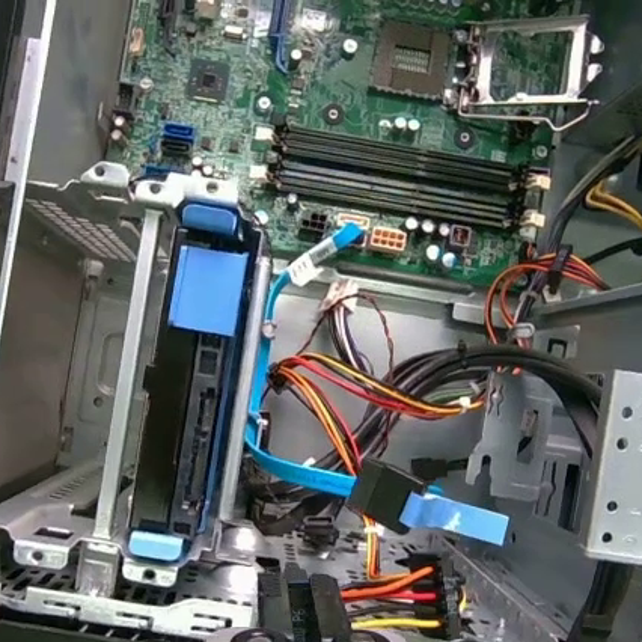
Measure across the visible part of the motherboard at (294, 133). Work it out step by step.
Physical size ≈ 24.8 cm
Edge pixels: (107, 126), (550, 144)
Apparent size = sqrt((550 - 107)^2 + (144 - 126)^2) = 443 px
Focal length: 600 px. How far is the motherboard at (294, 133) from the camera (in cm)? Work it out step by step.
Distance = focal length * physical size / apparent size = 600 * 24.8 / 443 = 33.6 cm
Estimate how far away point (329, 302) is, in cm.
33.1
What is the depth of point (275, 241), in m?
0.332
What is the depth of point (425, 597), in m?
0.170
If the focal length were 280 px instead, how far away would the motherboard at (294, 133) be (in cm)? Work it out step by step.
Distance = focal length * physical size / apparent size = 280 * 24.8 / 443 = 15.7 cm
